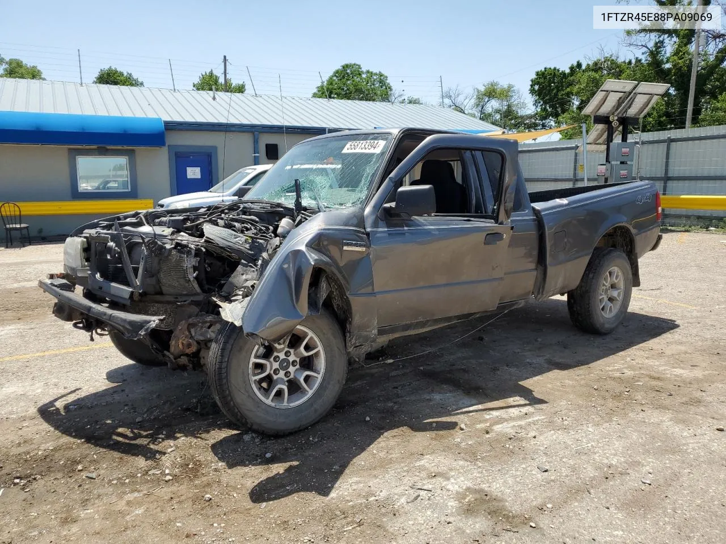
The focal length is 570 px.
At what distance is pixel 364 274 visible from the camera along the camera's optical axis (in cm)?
387

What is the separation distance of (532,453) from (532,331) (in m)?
2.92

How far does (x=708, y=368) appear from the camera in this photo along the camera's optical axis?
4.93 m

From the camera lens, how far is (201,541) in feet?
8.73

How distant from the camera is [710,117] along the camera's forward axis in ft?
96.9

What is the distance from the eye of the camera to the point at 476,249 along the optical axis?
454 centimetres

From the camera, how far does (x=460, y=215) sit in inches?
181

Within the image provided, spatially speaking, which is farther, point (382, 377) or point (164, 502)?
point (382, 377)

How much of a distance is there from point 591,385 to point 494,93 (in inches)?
2329

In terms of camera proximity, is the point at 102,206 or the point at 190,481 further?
the point at 102,206

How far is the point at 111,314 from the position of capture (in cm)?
361

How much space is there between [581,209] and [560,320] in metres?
1.64

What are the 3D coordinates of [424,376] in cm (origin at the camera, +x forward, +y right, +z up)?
(485, 53, -90)

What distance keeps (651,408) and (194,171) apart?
664 inches

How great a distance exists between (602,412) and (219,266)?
9.65ft

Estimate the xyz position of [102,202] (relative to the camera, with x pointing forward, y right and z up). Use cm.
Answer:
(1683, -772, 208)

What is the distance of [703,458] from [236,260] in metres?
3.21

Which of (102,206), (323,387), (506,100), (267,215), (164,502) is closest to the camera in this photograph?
(164,502)

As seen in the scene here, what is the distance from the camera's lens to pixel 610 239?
6.27 m

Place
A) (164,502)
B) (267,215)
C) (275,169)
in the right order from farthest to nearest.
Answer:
(275,169) > (267,215) > (164,502)

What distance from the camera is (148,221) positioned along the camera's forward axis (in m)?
4.61

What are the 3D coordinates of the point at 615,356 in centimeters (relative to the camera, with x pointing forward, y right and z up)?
(536, 239, -80)
